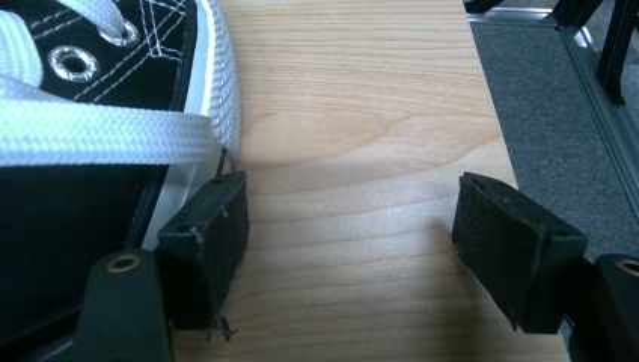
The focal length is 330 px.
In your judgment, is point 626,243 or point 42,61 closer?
point 42,61

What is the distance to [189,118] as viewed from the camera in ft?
0.26

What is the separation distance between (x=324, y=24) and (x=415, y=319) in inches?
5.27

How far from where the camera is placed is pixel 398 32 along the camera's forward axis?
0.508 ft

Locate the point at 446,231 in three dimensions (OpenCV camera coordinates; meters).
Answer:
(0.043, 0.017, 0.110)

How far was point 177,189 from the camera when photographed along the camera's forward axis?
0.08m

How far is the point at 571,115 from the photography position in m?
0.88

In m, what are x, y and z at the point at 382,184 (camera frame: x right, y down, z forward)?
(0.023, 0.002, 0.117)

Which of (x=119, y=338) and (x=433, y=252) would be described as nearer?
(x=119, y=338)

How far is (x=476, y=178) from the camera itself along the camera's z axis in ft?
0.28

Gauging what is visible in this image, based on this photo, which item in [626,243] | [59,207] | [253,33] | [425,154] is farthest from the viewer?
[626,243]

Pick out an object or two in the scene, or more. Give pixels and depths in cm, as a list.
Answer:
- canvas sneaker (98,97): 8.1 cm

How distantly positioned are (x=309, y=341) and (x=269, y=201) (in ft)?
0.15

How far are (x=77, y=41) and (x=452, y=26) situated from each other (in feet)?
0.50

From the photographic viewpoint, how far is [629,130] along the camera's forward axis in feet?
2.79

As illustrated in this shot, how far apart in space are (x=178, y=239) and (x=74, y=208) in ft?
0.10

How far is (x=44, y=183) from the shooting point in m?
0.07

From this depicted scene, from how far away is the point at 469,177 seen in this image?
8.7cm
